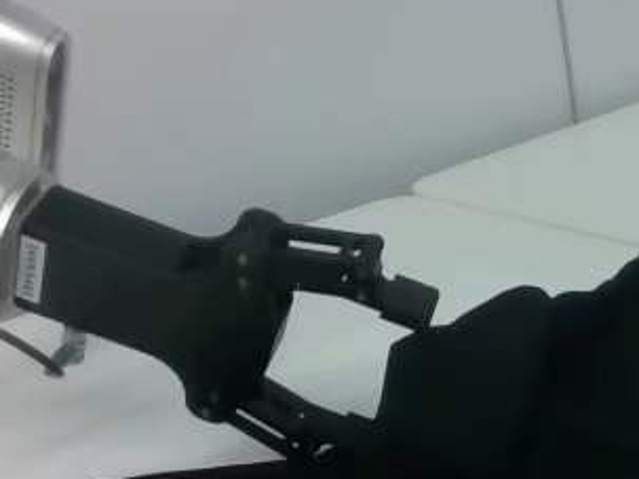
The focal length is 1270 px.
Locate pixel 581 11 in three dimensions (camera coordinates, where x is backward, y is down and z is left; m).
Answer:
(-1.026, -0.184, -0.210)

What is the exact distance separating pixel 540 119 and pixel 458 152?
0.260 feet

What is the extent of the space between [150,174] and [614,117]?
36.8 cm

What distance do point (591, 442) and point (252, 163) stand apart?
1.680ft

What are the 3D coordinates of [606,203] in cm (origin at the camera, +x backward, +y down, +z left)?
(-78.4, -2.3, -17.8)

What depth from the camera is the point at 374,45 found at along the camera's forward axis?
0.965 metres

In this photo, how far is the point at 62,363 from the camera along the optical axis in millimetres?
708

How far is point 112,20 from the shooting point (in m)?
0.893

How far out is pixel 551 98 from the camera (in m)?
1.030

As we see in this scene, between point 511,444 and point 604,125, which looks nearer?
point 511,444

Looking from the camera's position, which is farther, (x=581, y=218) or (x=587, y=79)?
(x=587, y=79)

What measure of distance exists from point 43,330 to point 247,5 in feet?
0.933

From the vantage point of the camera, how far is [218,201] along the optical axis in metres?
0.938

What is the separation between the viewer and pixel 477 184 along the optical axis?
89.7cm

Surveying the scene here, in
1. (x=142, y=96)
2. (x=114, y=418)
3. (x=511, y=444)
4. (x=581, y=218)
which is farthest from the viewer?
(x=142, y=96)

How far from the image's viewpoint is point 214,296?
18.86 inches

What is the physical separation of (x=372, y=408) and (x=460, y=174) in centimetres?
39.8

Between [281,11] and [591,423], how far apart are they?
521mm

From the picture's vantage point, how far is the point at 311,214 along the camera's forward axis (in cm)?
96.7

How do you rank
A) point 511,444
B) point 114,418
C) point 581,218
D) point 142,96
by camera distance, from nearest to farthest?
1. point 511,444
2. point 114,418
3. point 581,218
4. point 142,96

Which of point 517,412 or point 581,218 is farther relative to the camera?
point 581,218

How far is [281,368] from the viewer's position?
2.086ft

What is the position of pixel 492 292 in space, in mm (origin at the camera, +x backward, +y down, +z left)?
(-673, 28, -91)
